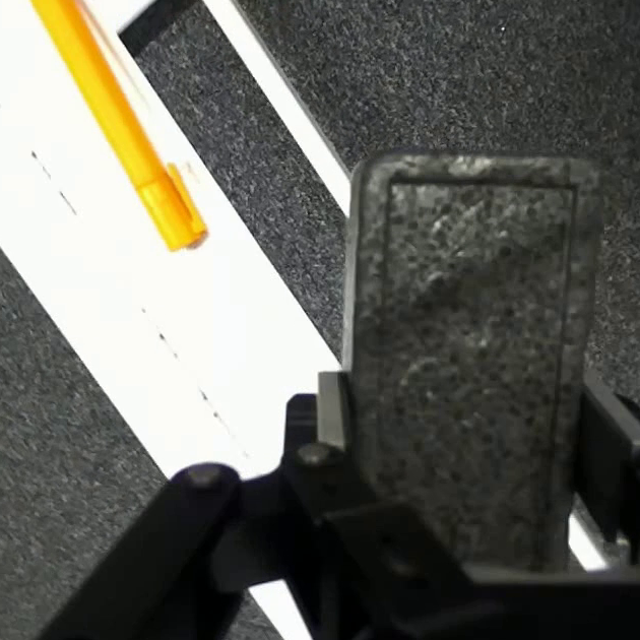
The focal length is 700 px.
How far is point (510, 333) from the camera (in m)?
0.150
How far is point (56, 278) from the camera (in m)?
0.311
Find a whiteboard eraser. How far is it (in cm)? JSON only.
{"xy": [464, 310], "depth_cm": 14.9}
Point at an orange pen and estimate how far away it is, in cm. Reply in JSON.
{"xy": [114, 107], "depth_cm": 28.8}
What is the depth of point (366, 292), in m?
0.149
